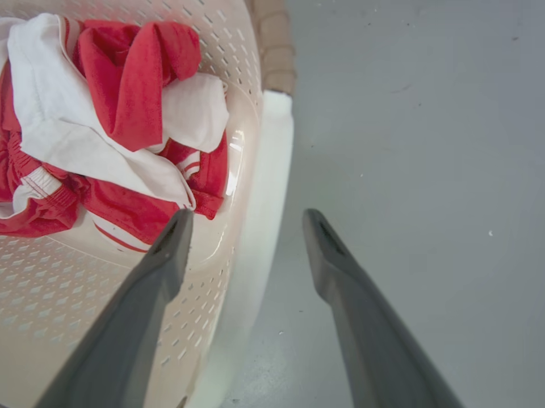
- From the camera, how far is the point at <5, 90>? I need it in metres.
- 0.19 m
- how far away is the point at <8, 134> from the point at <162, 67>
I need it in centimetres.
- 14 cm
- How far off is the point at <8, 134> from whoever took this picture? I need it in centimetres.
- 19 cm
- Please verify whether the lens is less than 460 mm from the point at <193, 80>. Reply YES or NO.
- YES
